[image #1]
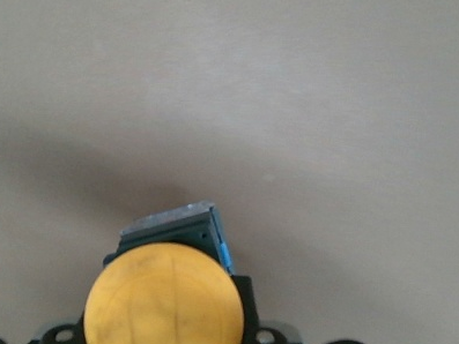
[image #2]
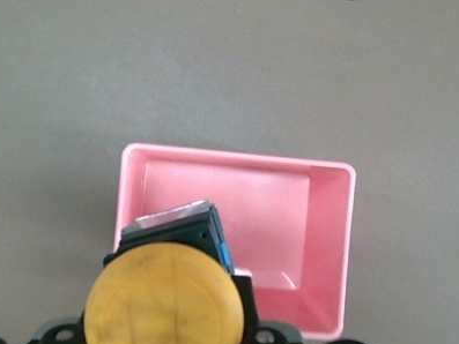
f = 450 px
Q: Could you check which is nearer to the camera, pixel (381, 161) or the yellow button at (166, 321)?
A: The yellow button at (166, 321)
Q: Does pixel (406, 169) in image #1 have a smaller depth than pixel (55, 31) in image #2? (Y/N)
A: Y
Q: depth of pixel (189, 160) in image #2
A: 31.6 centimeters
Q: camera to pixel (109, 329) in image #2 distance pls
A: 11.5 centimeters
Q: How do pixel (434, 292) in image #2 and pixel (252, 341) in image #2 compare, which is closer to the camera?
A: Pixel (252, 341) in image #2
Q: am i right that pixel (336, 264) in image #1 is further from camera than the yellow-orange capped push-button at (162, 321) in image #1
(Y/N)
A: Y
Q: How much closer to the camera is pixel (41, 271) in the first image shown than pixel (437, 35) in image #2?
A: 12.7 centimeters
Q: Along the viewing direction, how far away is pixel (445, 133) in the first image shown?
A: 23.2 centimeters
